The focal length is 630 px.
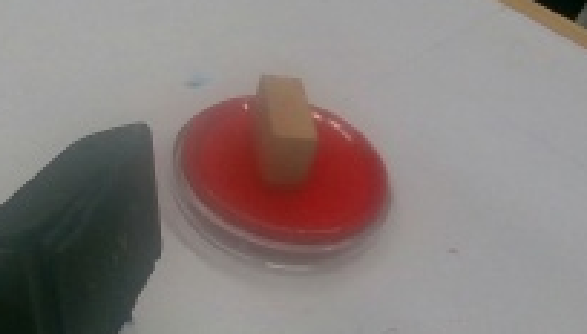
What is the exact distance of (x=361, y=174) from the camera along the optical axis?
0.759ft

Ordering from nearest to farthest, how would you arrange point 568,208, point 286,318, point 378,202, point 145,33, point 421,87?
point 286,318
point 378,202
point 568,208
point 145,33
point 421,87

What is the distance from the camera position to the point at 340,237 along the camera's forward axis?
207 mm

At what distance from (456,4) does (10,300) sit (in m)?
0.405

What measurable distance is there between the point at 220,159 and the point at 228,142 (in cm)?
1.0

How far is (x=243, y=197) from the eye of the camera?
0.209m

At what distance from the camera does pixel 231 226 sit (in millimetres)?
204

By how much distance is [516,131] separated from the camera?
315mm

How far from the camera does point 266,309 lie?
7.69 inches

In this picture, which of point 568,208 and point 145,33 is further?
point 145,33

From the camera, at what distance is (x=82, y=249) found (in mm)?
73

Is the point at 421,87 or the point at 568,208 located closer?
the point at 568,208

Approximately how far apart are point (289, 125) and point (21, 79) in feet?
0.378

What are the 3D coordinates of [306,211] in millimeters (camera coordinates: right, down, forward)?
(5, 15, 210)

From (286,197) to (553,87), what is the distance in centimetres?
22.8

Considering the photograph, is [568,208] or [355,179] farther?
[568,208]

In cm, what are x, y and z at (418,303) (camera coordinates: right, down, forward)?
(4.3, 4.6, 21.2)

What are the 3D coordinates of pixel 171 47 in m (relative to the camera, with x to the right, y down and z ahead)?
(-0.056, -0.056, 0.293)

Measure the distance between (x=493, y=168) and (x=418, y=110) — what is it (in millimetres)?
47

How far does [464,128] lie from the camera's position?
0.999ft

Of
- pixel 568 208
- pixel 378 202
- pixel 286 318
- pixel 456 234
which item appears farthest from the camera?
pixel 568 208

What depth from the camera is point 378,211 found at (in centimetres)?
21.9

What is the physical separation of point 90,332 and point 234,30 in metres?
0.261
